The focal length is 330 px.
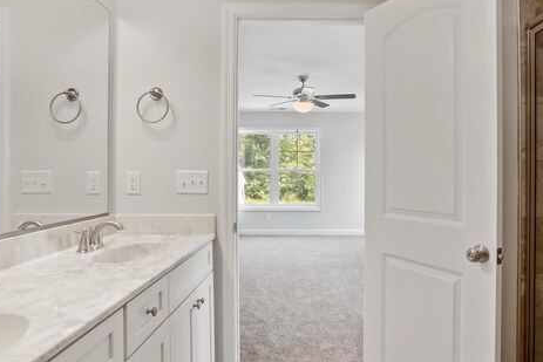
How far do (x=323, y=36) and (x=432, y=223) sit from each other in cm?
235

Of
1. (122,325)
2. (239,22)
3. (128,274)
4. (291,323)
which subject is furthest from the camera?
(291,323)

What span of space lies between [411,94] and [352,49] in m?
2.19

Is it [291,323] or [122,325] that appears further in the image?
[291,323]

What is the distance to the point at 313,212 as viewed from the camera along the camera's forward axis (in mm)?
6832

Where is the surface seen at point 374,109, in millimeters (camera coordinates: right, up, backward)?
(538, 369, -1645)

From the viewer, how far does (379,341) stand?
162cm

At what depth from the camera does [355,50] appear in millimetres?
3459

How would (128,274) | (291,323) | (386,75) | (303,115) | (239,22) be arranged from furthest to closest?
(303,115), (291,323), (239,22), (386,75), (128,274)

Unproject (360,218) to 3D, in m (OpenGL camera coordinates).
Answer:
(1.89, -0.79, -6.70)

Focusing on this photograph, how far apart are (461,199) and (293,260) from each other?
3797 millimetres

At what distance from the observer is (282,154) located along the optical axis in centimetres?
688

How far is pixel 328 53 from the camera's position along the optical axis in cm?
352

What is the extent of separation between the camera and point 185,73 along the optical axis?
6.18ft

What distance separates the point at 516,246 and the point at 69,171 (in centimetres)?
235

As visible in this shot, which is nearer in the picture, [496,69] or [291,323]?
[496,69]

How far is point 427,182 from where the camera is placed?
55.6 inches

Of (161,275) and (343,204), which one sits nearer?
(161,275)

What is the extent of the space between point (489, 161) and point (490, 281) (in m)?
0.46

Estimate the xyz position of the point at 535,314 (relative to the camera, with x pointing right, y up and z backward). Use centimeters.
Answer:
(144, -73, -165)

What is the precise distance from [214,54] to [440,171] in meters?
1.34

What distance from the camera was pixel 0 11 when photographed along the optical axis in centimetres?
127

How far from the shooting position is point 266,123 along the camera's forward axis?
6.78 meters
